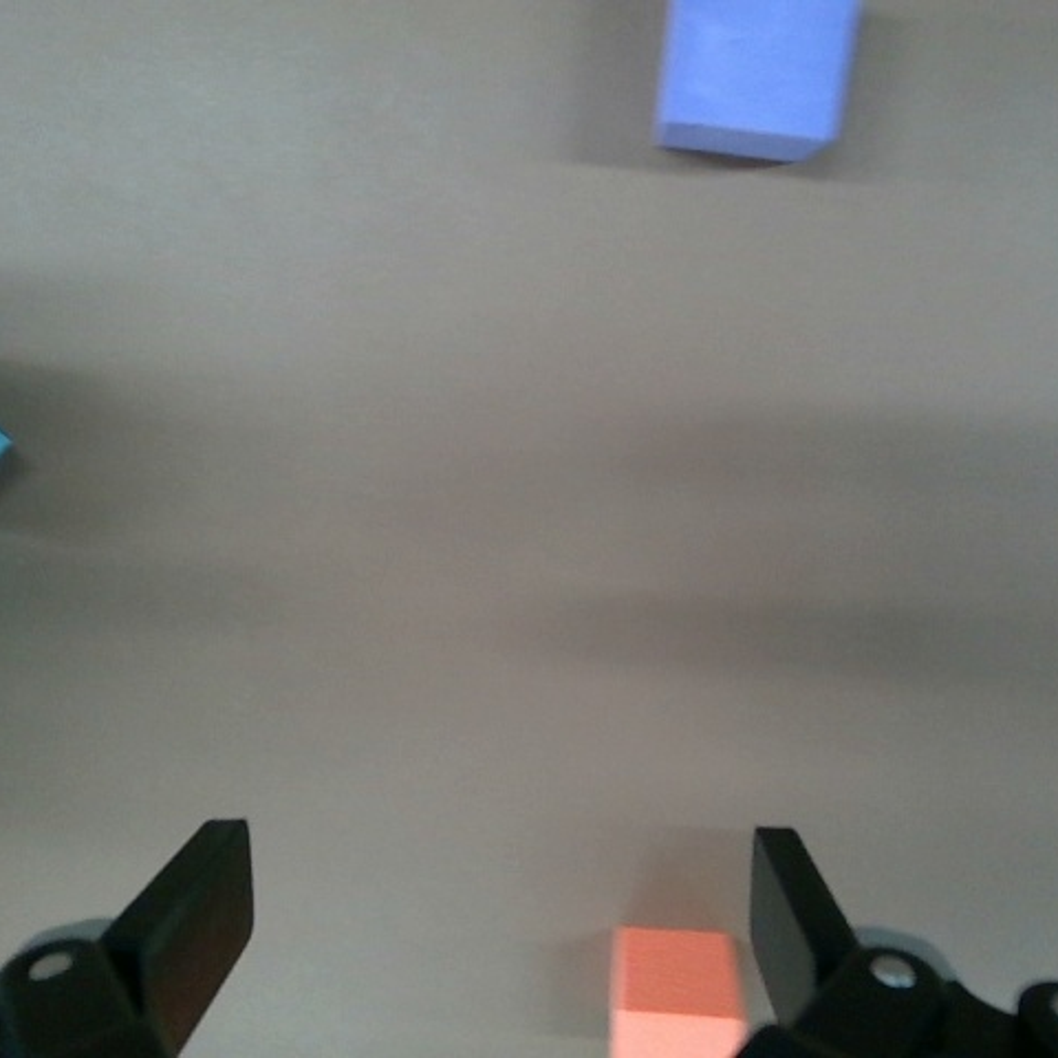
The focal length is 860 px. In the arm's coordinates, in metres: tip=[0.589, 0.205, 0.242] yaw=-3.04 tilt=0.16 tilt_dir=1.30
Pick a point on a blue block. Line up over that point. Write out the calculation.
Blue block: pixel (752, 87)
Going straight down, the gripper lands at: (568, 520)
Gap right in the picture ≈ 0.068 m
Gap up in the picture ≈ 0.170 m
Picture right, in the arm's axes = (cos(yaw), sin(yaw)) = (cos(-3.04), sin(-3.04)) = (-0.995, -0.101)
Picture up, in the arm's axes = (-sin(yaw), cos(yaw)) = (0.101, -0.995)
Move = gap right · picture right + gap up · picture up = 0.068 · (-0.995, -0.101) + 0.170 · (0.101, -0.995) = (-0.050, -0.176) m
Goal = tip + move = (0.589, 0.205) + (-0.050, -0.176) = (0.539, 0.029) m
Distance to move = √((-0.050)² + (-0.176)²) = 0.183 m
Lined up to begin with (within 0.02 m)? 0.183 ≥ 0.02, so no
